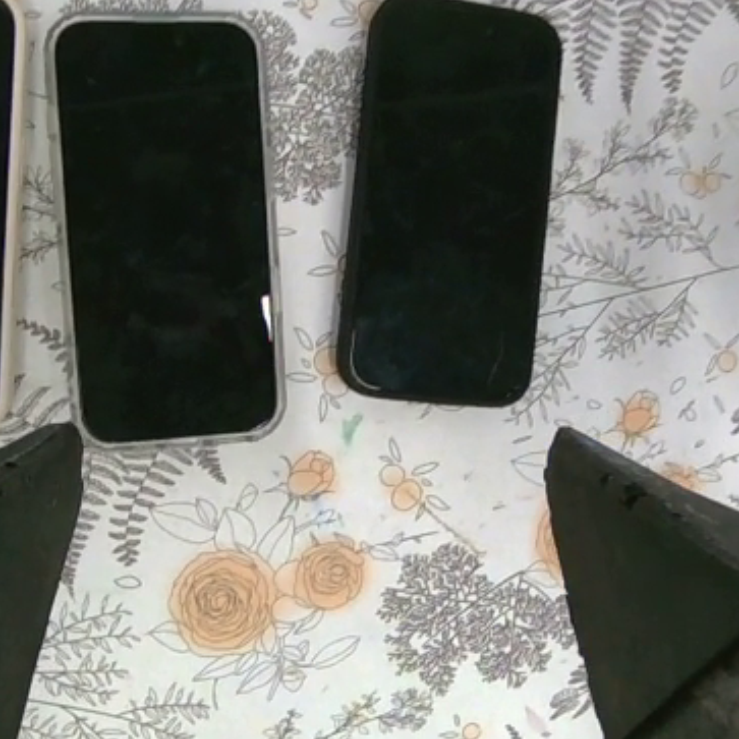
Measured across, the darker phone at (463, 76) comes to 7.7 cm.
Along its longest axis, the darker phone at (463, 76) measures 15.2 cm.
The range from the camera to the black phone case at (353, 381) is 29.8 cm.
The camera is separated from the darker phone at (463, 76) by 29.9 cm.
